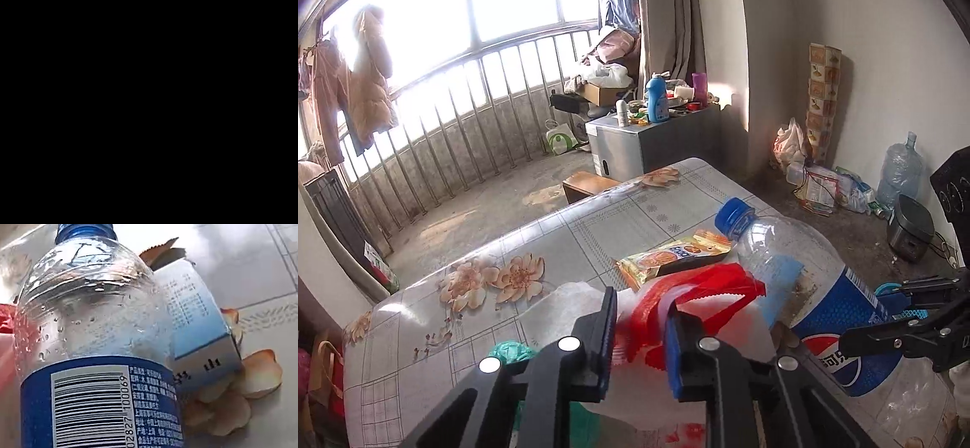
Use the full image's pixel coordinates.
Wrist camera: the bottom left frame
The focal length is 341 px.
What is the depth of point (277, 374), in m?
0.157
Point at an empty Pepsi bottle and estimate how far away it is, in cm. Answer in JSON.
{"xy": [102, 358], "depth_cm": 10.2}
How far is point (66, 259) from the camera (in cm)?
12.3
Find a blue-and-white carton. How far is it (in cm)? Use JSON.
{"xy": [199, 325], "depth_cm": 15.1}
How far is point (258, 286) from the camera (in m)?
0.188
